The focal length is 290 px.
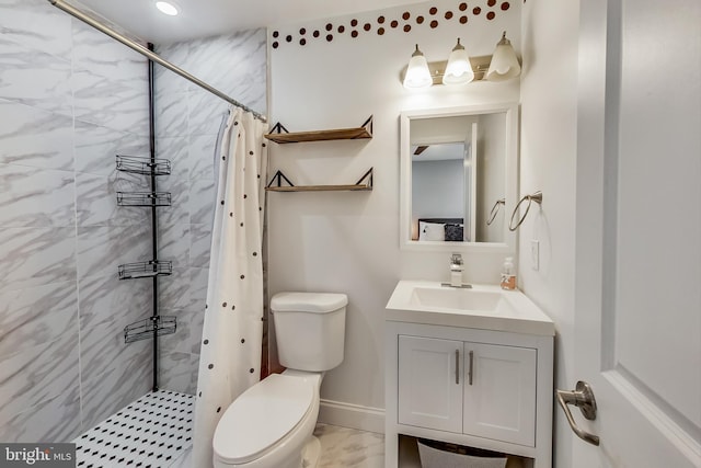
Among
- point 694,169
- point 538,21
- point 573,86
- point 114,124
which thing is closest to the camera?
point 694,169

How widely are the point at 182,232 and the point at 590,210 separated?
2235mm

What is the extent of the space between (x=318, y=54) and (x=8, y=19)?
4.84ft

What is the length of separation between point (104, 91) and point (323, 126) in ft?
4.41

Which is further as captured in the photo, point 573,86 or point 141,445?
point 141,445

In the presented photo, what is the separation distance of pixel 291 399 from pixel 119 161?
179 cm

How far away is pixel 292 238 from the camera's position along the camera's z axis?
190 centimetres

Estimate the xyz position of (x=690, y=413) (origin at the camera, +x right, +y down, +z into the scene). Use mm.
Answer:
(394, 208, 340)

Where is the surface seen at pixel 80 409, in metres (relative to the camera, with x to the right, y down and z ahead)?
(-1.53, 1.00, 1.67)

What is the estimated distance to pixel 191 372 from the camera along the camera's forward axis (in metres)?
2.09

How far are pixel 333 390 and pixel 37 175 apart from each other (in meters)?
1.98

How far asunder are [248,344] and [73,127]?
1547mm

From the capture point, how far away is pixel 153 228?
210 cm

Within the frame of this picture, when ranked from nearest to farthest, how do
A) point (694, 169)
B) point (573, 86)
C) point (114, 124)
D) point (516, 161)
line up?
point (694, 169) < point (573, 86) < point (516, 161) < point (114, 124)

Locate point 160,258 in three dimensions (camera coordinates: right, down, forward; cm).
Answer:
(-136, 17, 211)

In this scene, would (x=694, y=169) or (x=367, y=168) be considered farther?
(x=367, y=168)

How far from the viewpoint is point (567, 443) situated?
1005 mm

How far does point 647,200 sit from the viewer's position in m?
0.41

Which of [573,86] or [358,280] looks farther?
[358,280]

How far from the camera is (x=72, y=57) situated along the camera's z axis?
5.35 feet

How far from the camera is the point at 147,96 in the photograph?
206 cm

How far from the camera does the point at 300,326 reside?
5.36 ft

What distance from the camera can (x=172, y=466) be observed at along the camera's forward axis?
1.49 metres
